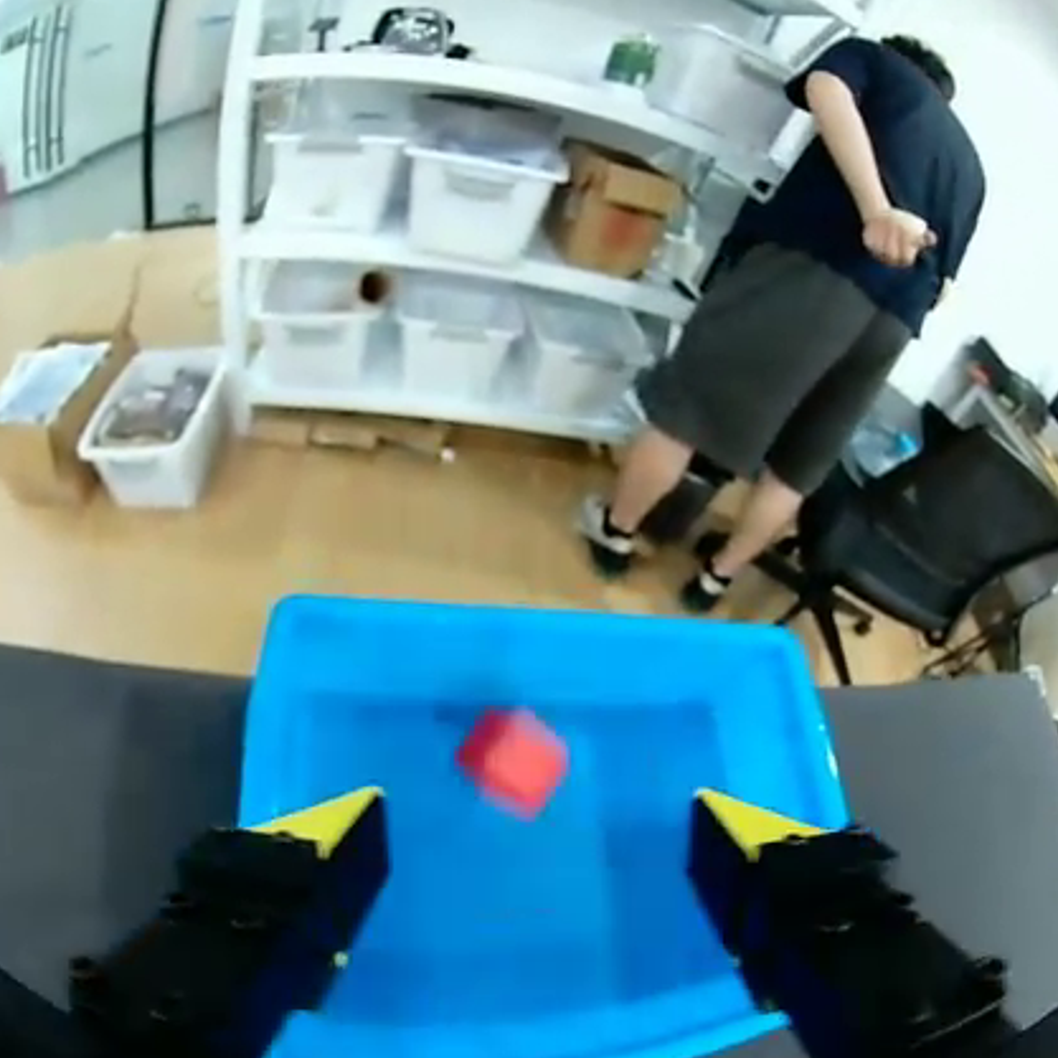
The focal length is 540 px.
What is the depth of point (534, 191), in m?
0.764
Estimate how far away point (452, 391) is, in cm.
123.0
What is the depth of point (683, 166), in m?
1.058
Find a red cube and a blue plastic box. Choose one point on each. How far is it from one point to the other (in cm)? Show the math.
Red cube: at (511, 759), depth ≈ 20.2 cm
Blue plastic box: at (468, 1003), depth ≈ 17.1 cm
Offset in the image plane ≈ 10.4 cm
Depth offset = 20.2 - 17.1 = 3.1 cm
Distance = √(offset in the image plane² + depth offset²) = √(10.4² + 3.1²) = 10.9 cm
